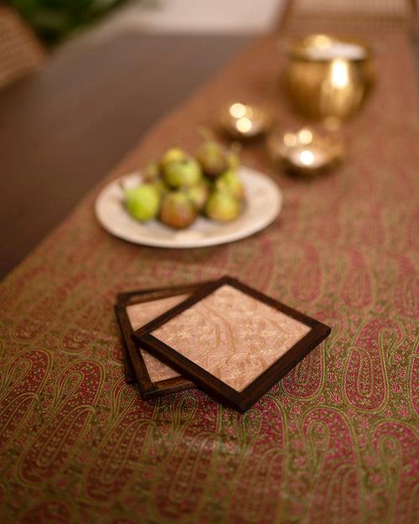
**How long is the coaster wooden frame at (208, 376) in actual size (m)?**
0.131 m

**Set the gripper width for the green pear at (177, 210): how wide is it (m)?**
0.035 m

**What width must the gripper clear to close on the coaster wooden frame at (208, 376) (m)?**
0.091 m

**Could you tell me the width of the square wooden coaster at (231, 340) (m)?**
0.094 m

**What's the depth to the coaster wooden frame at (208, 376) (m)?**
0.534 m

